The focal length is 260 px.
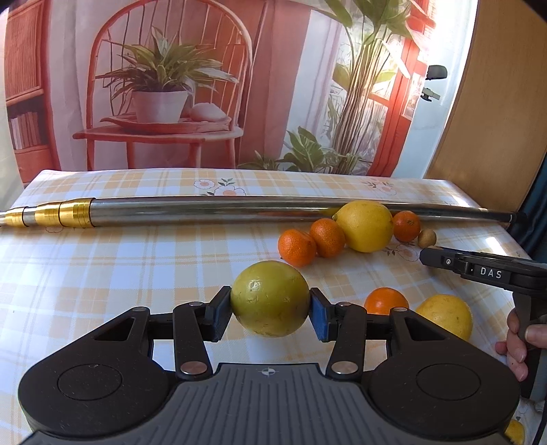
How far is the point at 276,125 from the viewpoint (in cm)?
64.2

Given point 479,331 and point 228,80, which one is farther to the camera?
point 228,80

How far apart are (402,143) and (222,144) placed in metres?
0.547

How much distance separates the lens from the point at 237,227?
10.27 inches

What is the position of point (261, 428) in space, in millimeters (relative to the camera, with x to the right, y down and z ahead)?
(-2, 41, 39)

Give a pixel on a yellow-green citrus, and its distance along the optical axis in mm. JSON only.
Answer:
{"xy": [269, 298], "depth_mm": 123}

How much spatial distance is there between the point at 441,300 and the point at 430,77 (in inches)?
34.35

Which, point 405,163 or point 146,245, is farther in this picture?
point 405,163

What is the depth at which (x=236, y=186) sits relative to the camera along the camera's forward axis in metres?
0.331

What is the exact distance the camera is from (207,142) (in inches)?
24.57

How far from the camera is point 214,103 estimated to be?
56.8 centimetres

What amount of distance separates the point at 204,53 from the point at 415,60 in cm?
57.6

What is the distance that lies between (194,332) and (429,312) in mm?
167

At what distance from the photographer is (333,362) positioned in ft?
0.204

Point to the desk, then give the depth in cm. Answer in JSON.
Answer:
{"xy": [102, 274], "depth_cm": 18.1}

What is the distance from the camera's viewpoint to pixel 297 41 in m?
0.499

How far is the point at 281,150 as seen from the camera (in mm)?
690

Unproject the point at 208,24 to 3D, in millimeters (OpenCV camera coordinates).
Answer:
(-141, -446, 435)

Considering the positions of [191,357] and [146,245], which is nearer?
[191,357]
